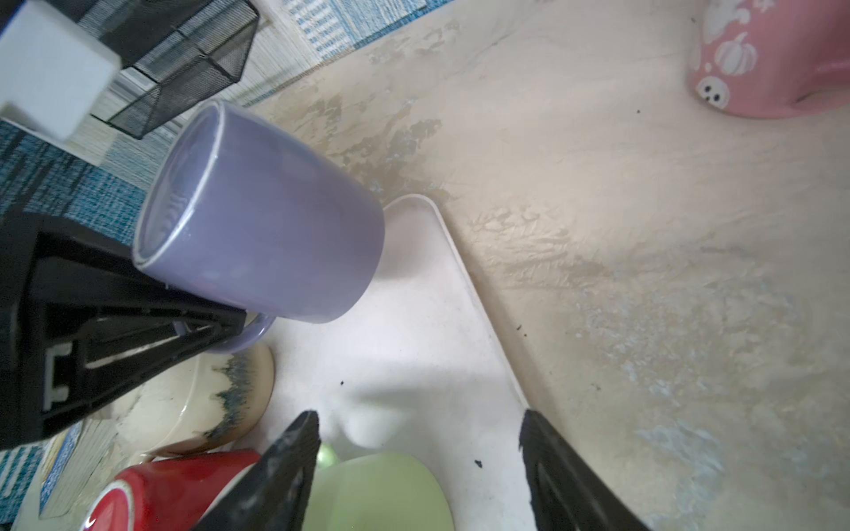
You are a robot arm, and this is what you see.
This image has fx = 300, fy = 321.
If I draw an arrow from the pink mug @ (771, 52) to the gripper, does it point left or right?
left
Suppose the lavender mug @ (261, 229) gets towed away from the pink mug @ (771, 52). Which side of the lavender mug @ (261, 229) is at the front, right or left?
left
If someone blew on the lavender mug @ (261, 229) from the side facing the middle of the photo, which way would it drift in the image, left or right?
left
